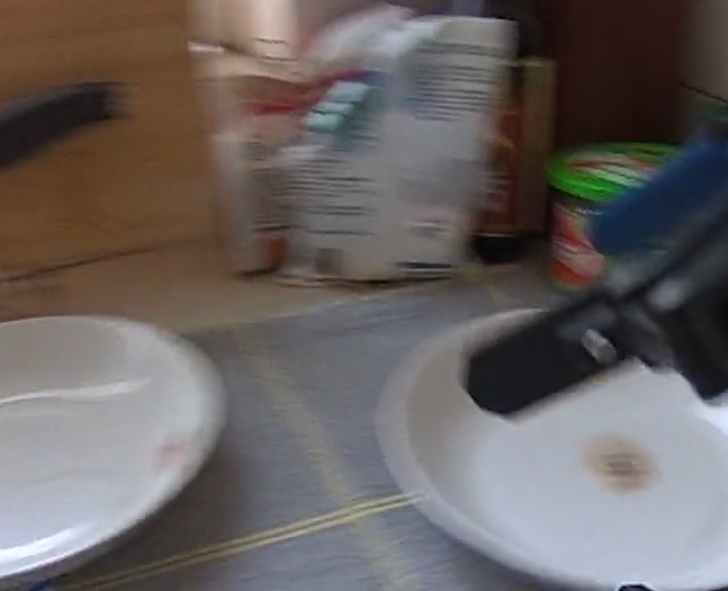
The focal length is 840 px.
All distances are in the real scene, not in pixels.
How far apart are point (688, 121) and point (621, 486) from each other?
1.035 feet

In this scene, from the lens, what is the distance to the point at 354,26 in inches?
19.86

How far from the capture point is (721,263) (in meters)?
0.135

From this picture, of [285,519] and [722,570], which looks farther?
[285,519]

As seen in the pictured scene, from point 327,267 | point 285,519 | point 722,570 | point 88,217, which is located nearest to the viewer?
point 722,570

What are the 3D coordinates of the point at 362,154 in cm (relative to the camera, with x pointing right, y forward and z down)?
(0.0, 46.6, -7.9)

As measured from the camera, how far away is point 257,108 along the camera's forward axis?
493 millimetres

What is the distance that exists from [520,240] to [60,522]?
0.322 metres

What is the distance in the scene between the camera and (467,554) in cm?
28.0

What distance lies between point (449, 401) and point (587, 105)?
9.71 inches

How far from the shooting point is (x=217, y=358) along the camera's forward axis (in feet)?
1.289

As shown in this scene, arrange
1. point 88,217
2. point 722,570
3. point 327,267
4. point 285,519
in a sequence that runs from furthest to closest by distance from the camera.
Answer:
point 327,267 → point 88,217 → point 285,519 → point 722,570

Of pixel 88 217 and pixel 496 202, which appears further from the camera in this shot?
pixel 496 202

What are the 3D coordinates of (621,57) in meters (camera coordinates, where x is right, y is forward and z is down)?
(0.161, 0.499, -0.152)

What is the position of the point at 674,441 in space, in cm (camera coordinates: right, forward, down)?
(13.3, 33.8, 6.0)

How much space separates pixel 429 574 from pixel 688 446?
0.136 metres

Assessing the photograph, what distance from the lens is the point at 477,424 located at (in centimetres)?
34.7

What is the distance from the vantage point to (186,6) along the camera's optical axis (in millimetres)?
413

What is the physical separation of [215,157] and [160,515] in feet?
0.653

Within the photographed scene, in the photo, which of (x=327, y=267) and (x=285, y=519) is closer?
(x=285, y=519)

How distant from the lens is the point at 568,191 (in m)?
0.461

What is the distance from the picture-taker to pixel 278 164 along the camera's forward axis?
1.593ft

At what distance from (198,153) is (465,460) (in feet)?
0.683
